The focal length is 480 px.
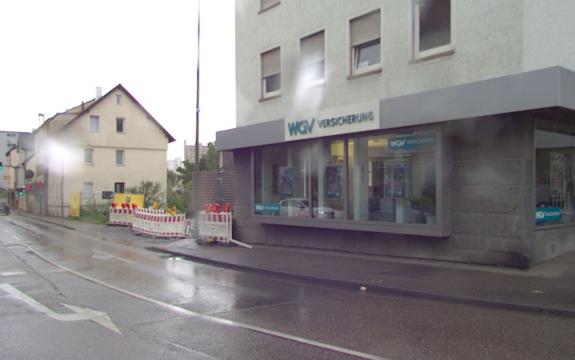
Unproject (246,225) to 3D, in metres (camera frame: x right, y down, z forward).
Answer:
(-1.38, 1.50, 16.16)

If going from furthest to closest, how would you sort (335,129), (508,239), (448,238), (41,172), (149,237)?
1. (41,172)
2. (149,237)
3. (335,129)
4. (448,238)
5. (508,239)

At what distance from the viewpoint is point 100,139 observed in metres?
42.1

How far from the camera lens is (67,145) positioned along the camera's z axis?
40411 mm

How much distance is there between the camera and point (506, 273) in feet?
30.7

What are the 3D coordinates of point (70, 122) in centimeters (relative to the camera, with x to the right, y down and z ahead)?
(-1868, -476, 4043)

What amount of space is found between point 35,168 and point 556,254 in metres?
58.4

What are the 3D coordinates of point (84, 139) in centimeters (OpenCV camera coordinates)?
(-1782, -347, 4124)

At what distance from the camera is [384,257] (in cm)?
1188

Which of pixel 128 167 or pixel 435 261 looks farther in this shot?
pixel 128 167

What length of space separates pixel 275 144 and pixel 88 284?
3294cm

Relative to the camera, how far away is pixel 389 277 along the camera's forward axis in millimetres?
9525

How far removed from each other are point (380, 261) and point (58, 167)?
1569 inches

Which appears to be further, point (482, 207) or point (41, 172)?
point (41, 172)

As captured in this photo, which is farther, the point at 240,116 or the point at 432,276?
the point at 240,116

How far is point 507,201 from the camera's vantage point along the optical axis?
977 centimetres

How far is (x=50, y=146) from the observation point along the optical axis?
4575 centimetres

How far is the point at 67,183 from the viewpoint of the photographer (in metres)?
40.4

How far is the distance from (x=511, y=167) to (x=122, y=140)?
38782mm

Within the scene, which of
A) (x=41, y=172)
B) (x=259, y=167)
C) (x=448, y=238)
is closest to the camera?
(x=448, y=238)

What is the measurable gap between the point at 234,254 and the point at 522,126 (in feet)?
25.9

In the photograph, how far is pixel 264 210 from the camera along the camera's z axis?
1498 cm

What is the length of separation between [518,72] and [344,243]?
570 centimetres
